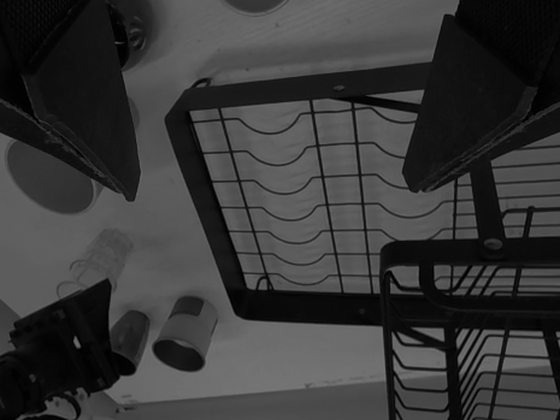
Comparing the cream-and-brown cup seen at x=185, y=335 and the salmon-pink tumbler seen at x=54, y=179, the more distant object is the cream-and-brown cup.
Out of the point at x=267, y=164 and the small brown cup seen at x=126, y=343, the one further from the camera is the small brown cup seen at x=126, y=343.
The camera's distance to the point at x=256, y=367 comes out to 76.0 centimeters.
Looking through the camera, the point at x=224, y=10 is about 42.2 centimeters away.
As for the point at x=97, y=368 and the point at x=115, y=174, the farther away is the point at x=97, y=368.
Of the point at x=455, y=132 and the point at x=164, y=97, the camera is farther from the point at x=164, y=97.
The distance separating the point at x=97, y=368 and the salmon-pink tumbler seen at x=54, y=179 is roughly 19.5 centimeters.
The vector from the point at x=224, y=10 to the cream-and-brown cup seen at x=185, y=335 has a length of 40.4 centimeters.
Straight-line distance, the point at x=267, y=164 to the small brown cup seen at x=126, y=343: 37.3 centimeters.
